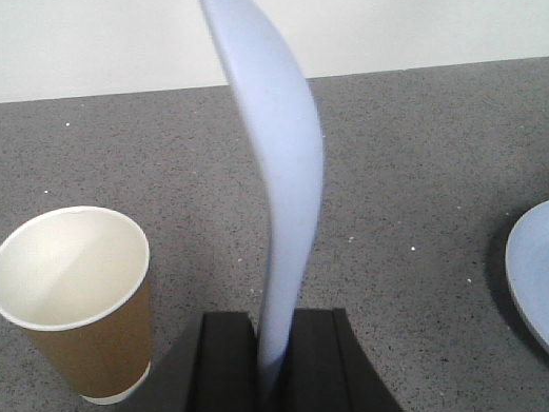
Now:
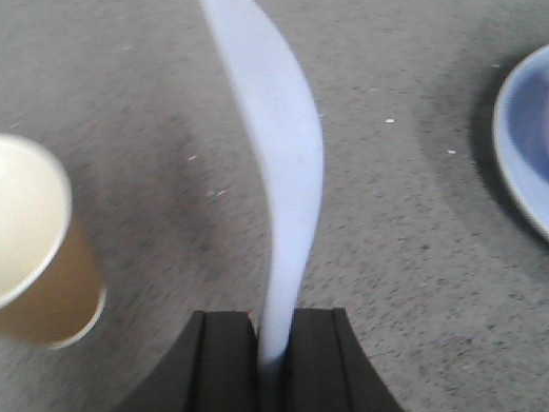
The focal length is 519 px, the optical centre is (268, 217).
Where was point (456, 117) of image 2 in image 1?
[473, 252]
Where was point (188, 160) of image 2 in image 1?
[235, 262]
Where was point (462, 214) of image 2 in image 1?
[478, 334]
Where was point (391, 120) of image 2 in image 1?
[414, 248]
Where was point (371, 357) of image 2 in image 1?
out of view
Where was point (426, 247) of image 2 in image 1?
[445, 360]
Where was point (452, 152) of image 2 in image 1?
[469, 280]
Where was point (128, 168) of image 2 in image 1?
[183, 264]
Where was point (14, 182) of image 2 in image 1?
[102, 249]
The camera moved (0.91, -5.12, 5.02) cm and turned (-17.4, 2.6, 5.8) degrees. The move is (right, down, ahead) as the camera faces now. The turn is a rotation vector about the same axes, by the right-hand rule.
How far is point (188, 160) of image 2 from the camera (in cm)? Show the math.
Same point in image 1: (235, 262)
Lens distortion: small
Corrected for the turn = (235, 262) rotated by (17.4, -2.6, -5.8) degrees = (207, 107)
Shift in y = 107 − 160 = -53 px
Pixels from centre = 107 − 217 = -110 px
Depth = (focal length × move down − pixels from centre × move ahead) ÷ shift = (519 × (-5.12) − (-110) × 5.02) ÷ (-53) = (-2657.28 − (-552.2)) ÷ (-53) = -2105.08 ÷ (-53) = 39.7 cm
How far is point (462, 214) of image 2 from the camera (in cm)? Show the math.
Same point in image 1: (478, 334)
Lens distortion: small
Corrected for the turn = (478, 334) rotated by (17.4, -2.6, -5.8) degrees = (450, 154)
Shift in y = 154 − 214 = -60 px
Pixels from centre = 154 − 217 = -63 px
Depth = (focal length × move down − pixels from centre × move ahead) ÷ shift = (519 × (-5.12) − (-63) × 5.02) ÷ (-60) = (-2657.28 − (-316.26)) ÷ (-60) = -2341.02 ÷ (-60) = 39.0 cm
